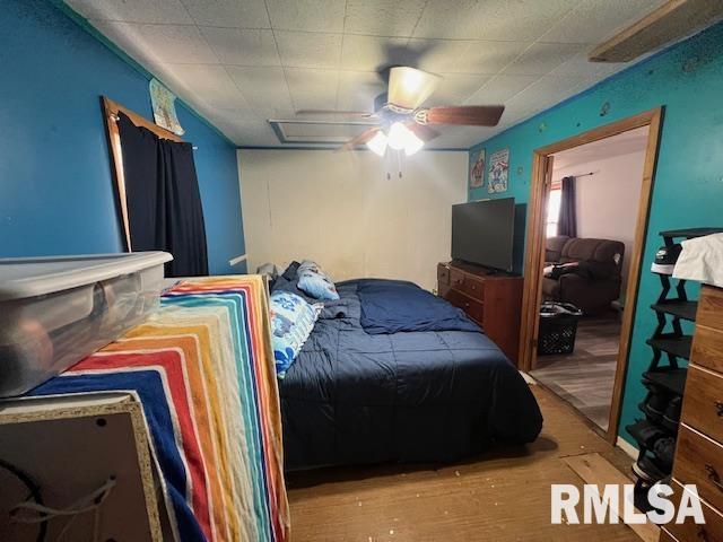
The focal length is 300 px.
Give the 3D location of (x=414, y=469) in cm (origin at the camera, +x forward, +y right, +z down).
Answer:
(175, 30, 114)

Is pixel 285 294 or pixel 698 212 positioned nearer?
pixel 698 212

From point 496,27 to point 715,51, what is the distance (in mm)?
1007

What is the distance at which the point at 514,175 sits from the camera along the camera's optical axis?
299 cm

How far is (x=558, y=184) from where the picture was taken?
17.6 feet

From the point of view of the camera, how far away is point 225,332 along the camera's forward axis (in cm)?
69

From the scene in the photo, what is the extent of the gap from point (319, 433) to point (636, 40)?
2.43 meters

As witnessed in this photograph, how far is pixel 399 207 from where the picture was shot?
393 centimetres

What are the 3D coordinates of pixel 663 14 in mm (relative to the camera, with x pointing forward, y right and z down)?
(1205, 1194, -1016)

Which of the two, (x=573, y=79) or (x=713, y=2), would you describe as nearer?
(x=713, y=2)

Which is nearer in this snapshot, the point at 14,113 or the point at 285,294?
the point at 14,113

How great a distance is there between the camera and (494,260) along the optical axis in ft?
9.89

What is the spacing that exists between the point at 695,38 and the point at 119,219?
2943mm

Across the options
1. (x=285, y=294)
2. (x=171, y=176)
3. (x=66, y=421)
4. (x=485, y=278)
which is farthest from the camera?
(x=485, y=278)

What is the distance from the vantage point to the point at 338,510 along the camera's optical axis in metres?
1.52

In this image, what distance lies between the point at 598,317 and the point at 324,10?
4.67m

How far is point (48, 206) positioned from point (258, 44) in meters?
1.17

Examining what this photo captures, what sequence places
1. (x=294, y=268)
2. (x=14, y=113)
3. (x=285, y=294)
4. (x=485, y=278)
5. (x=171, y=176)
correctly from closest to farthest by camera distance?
(x=14, y=113) → (x=171, y=176) → (x=285, y=294) → (x=485, y=278) → (x=294, y=268)

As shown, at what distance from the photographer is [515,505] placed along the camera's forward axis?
4.99 feet

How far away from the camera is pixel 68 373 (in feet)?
1.48

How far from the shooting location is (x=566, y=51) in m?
1.61

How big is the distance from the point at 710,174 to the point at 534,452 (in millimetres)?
1716

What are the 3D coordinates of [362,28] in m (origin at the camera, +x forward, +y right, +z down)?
(1.39, 0.00, -1.10)
